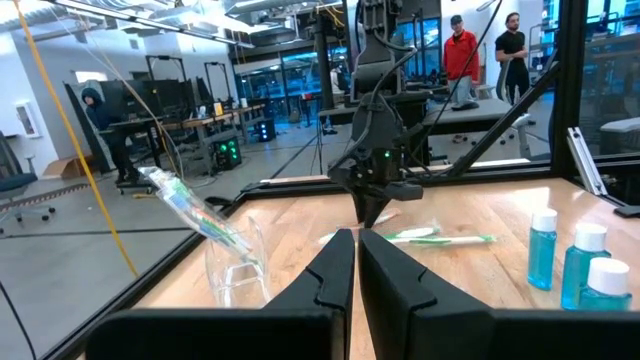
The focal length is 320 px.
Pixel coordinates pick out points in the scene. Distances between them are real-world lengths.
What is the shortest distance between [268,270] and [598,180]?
24.21 inches

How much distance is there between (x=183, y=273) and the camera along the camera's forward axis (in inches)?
19.87

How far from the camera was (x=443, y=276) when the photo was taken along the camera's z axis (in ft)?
1.345

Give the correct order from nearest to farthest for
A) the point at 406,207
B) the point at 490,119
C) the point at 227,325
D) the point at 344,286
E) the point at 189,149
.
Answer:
the point at 227,325 → the point at 344,286 → the point at 406,207 → the point at 490,119 → the point at 189,149

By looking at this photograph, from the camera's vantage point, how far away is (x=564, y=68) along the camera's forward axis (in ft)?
2.051

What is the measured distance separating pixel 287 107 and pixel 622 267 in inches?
192.16

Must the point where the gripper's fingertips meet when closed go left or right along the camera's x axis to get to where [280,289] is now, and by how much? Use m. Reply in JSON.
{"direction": "left", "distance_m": 0.066}

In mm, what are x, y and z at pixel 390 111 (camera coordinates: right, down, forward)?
(91, -97, 436)

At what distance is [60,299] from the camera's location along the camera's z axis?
6.764ft

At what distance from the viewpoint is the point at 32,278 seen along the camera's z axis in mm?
2387

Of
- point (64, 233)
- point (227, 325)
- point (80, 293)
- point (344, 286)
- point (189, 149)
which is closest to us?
point (227, 325)

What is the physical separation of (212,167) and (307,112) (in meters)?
1.626

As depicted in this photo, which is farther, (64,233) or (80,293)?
(64,233)

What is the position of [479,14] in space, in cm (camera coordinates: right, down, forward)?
(173.0, -186.3, 353.9)

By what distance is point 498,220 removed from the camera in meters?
0.531

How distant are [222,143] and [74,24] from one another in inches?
102.57

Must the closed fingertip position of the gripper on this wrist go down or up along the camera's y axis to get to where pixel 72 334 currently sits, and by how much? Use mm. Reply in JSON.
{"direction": "down", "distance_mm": 154}

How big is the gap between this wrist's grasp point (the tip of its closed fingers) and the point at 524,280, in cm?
36.8

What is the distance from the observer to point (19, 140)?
4617mm

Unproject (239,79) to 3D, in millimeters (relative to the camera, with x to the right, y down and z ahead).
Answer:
(-1251, -1562, 4860)

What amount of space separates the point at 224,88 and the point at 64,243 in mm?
2945

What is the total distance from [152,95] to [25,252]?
2106 millimetres

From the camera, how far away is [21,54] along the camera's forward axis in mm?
4444

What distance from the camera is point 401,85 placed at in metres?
0.491

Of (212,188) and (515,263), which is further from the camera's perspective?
(212,188)

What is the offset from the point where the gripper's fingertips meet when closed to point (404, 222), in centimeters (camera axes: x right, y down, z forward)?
(13.5, 5.0, 46.5)

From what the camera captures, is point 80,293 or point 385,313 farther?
point 80,293
